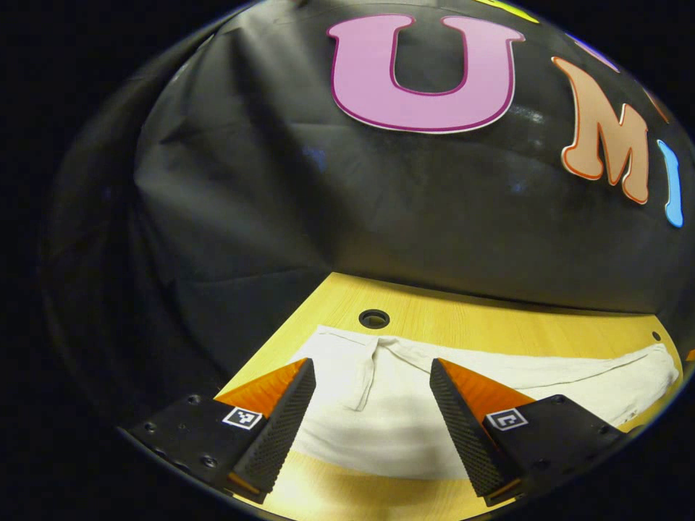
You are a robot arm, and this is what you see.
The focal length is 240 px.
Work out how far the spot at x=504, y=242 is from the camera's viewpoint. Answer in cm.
32.3 centimeters
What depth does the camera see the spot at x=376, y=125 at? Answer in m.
0.292 meters
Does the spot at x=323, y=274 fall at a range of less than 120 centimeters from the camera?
yep
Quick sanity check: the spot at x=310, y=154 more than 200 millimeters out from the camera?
yep
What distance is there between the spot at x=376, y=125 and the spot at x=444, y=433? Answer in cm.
47.8 centimeters
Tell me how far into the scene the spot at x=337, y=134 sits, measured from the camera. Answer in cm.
32.0 centimeters
